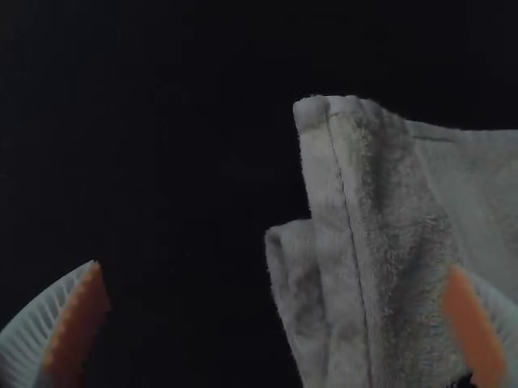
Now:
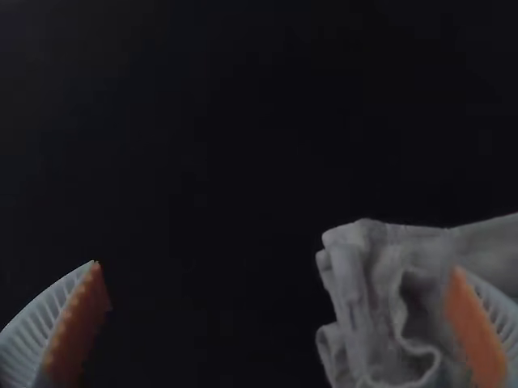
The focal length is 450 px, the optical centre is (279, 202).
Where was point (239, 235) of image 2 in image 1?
[268, 81]
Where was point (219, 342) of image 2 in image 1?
[237, 226]
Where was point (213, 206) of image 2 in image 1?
[235, 43]
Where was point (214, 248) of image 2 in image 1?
[235, 95]
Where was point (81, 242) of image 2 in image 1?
[55, 87]
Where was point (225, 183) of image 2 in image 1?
[252, 17]
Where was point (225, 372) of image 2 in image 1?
[243, 270]
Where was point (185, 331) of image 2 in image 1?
[190, 209]
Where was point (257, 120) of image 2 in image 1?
out of view
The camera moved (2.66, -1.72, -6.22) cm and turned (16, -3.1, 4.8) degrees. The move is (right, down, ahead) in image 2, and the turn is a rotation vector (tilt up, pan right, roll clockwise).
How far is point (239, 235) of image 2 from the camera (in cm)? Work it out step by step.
In image 1: (268, 81)
Lens distortion: small
Corrected for the turn = (268, 81) rotated by (-16, 3.1, -4.8) degrees = (288, 210)
Shift in x = 288 - 239 = 49 px
Pixels from centre = 288 - 279 = 9 px
Depth = (focal length * move right - pixels from centre * move ahead) / shift = (450 * 2.66 - 9 * (-6.22)) / 49 = (1197 - (-55.98)) / 49 = 1252.98 / 49 = 25.6 cm
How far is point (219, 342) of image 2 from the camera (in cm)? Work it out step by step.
In image 1: (237, 226)
Lens distortion: too large to triangulate
Estimated depth ~ 21.8 cm
